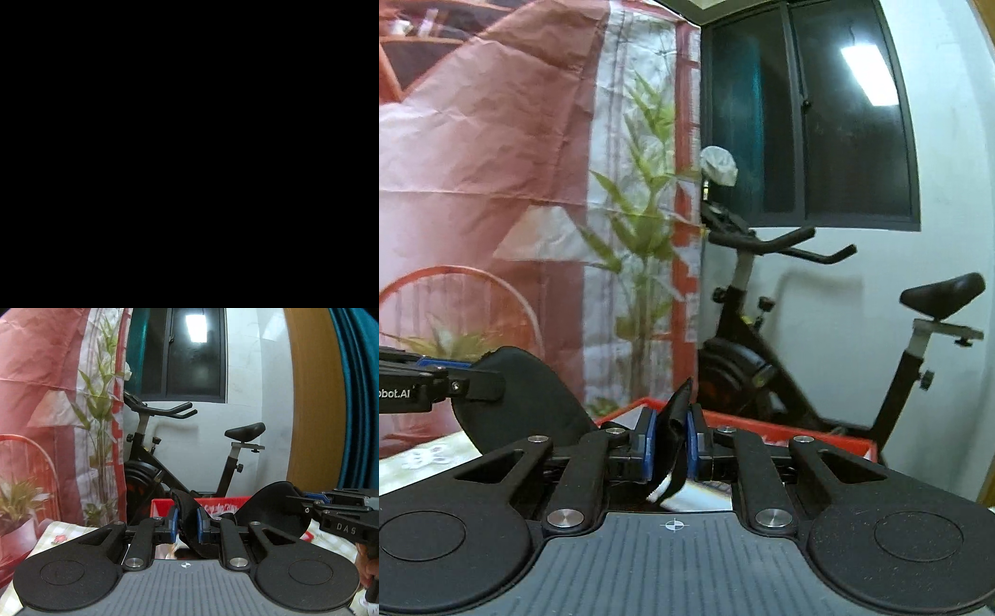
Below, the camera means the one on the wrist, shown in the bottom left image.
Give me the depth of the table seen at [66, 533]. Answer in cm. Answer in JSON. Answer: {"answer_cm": 41.9}
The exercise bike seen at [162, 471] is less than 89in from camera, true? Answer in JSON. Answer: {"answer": true}
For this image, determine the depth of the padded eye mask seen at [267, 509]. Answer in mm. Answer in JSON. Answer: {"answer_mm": 203}
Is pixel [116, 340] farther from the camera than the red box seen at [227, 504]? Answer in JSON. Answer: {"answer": true}
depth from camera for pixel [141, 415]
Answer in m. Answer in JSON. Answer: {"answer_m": 1.029}
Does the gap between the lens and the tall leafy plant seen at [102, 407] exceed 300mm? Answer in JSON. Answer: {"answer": true}
